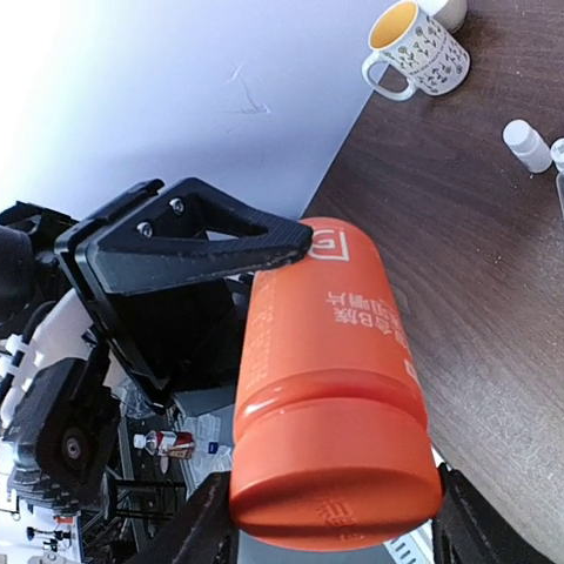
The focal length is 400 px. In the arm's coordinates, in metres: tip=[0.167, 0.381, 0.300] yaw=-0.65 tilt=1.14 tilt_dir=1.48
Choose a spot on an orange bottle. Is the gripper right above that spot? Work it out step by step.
Orange bottle: at (335, 472)
Where the gripper would land: (335, 492)
Error right in the image ~ 0.021 m
Error up in the image ~ 0.006 m
Image right, in the arm's axes = (cos(yaw), sin(yaw)) = (cos(-0.65), sin(-0.65)) = (0.796, -0.605)
Image up, in the arm's axes = (-sin(yaw), cos(yaw)) = (0.605, 0.796)
Move = error right * image right + error up * image up = 0.021 * (0.796, -0.605) + 0.006 * (0.605, 0.796) = (0.020, -0.008) m
Goal = tip + move = (0.167, 0.381) + (0.020, -0.008) = (0.187, 0.373) m
Distance to move = sqrt(0.020**2 + (-0.008)**2) = 0.022 m
Lined up (within 0.02 m)? 0.022 >= 0.02, so no
